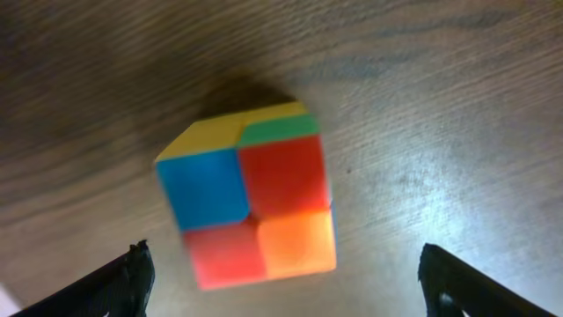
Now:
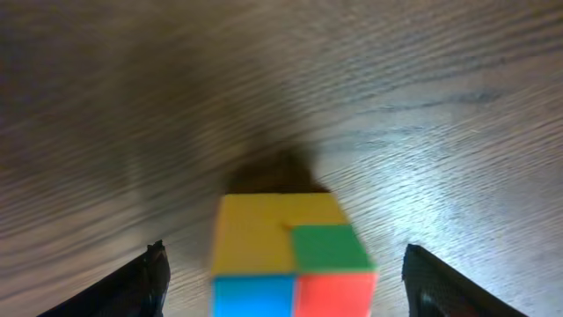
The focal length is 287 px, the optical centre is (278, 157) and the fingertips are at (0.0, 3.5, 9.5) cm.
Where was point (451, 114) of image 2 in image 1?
[449, 40]
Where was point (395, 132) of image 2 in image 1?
[391, 58]
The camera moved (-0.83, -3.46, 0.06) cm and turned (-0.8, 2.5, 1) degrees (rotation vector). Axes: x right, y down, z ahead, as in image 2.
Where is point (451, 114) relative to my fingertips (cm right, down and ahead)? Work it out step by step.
Same point in image 1: (449, 40)
Lens distortion: small
Corrected for the turn = (449, 40) rotated by (0.8, -2.5, -1) degrees = (431, 35)
Disparity in y = 35 − 114 = -79 px
Pixels from centre = 35 − 157 = -122 px
Depth = (focal length × move down − pixels from centre × move ahead) ÷ disparity = (287 × (-3.46) − (-122) × 0.06) ÷ (-79) = (-993.02 − (-7.32)) ÷ (-79) = -985.7 ÷ (-79) = 12.5 cm
Right of the camera = (x − centre x) × depth ÷ focal length = (451 − 278) × 12.5 ÷ 287 = 7.5 cm
Down from the camera = (y − centre y) × depth ÷ focal length = (114 − 157) × 12.5 ÷ 287 = -1.9 cm
From the fingertips = (right, down, depth) − fingertips = (7.5, -1.9, 12.5) − (0.0, 3.5, 9.5) = (7.5, -5.4, 3.0) cm
If I closed now, would that point be between the fingertips? no
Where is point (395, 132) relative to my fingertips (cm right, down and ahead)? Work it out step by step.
Same point in image 1: (391, 58)
Lens distortion: small
Corrected for the turn = (391, 58) rotated by (0.8, -2.5, -1) degrees = (376, 53)
Disparity in y = 53 − 132 = -79 px
Pixels from centre = 53 − 157 = -104 px
Depth = (focal length × move down − pixels from centre × move ahead) ÷ disparity = (287 × (-3.46) − (-104) × 0.06) ÷ (-79) = (-993.02 − (-6.24)) ÷ (-79) = -986.78 ÷ (-79) = 12.5 cm
Right of the camera = (x − centre x) × depth ÷ focal length = (395 − 278) × 12.5 ÷ 287 = 5.1 cm
Down from the camera = (y − centre y) × depth ÷ focal length = (132 − 157) × 12.5 ÷ 287 = -1.1 cm
From the fingertips = (right, down, depth) − fingertips = (5.1, -1.1, 12.5) − (0.0, 3.5, 9.5) = (5.1, -4.6, 3.0) cm
If I closed now, would that point be between the fingertips? no
